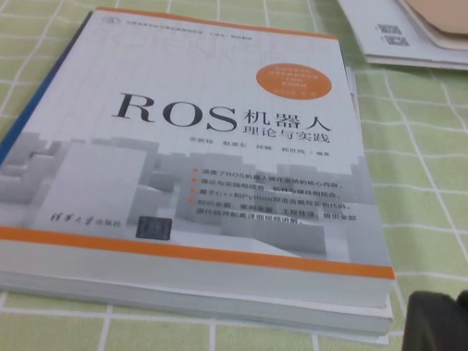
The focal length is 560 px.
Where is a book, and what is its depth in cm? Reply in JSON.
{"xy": [177, 171], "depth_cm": 29.2}
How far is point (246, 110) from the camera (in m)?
0.34
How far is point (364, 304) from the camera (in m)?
0.25
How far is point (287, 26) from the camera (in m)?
0.51
